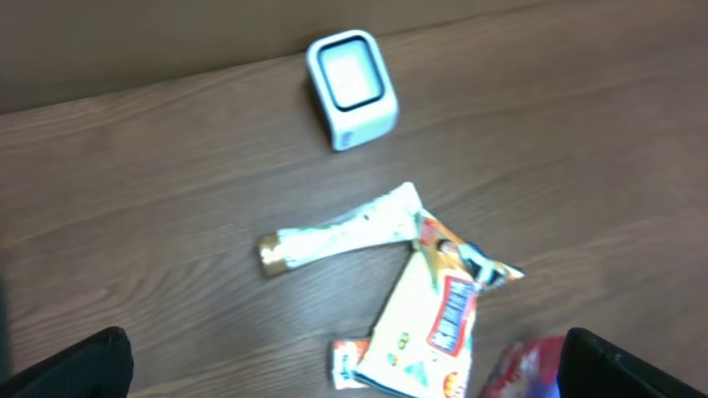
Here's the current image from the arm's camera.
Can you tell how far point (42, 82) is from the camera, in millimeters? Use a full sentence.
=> From the lens, point (42, 82) is about 497 millimeters away.
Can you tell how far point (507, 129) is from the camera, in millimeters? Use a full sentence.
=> From the lens, point (507, 129) is about 609 millimeters away.
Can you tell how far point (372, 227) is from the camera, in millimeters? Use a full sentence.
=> From the lens, point (372, 227) is about 486 millimeters away.
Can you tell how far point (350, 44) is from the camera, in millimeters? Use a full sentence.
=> From the lens, point (350, 44) is about 506 millimeters away.
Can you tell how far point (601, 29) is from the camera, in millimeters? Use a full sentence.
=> From the lens, point (601, 29) is about 696 millimeters away.
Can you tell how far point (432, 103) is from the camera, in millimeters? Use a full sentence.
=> From the lens, point (432, 103) is about 603 millimeters away.
